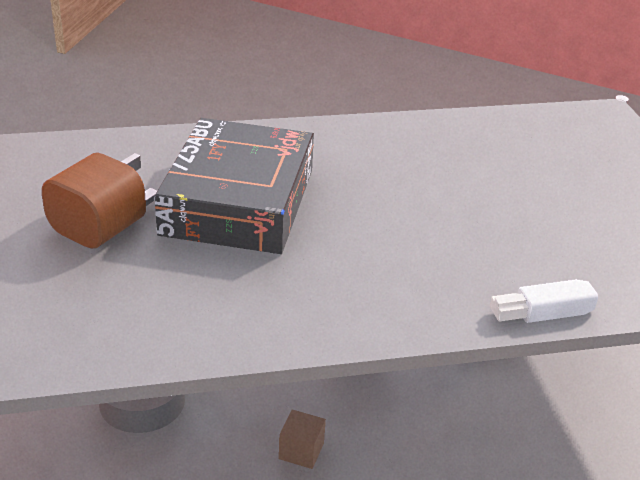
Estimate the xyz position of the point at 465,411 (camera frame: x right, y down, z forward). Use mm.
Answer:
(92, 108, 604)

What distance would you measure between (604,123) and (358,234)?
0.219m

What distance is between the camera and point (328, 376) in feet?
1.471

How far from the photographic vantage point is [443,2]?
12.041 ft

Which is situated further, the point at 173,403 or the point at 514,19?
the point at 514,19

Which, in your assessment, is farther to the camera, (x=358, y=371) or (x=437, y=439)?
(x=437, y=439)

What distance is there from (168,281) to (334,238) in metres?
0.095

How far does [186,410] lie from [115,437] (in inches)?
1.82

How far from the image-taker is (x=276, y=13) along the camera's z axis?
3.958 meters

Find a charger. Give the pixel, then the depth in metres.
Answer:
[96,198], 0.487 metres

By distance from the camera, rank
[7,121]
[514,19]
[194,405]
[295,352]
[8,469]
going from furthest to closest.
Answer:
[514,19]
[7,121]
[194,405]
[8,469]
[295,352]

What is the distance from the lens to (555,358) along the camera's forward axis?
25.50 inches

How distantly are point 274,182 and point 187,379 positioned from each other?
131 millimetres

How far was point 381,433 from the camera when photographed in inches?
23.07

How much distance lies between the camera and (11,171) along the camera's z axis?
0.562m

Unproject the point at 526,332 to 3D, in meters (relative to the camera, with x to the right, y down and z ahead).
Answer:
(0.101, 0.045, 0.469)

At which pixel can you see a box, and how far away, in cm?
(235, 185), 51.2 cm

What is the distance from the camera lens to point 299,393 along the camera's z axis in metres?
0.610

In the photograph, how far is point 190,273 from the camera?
494mm
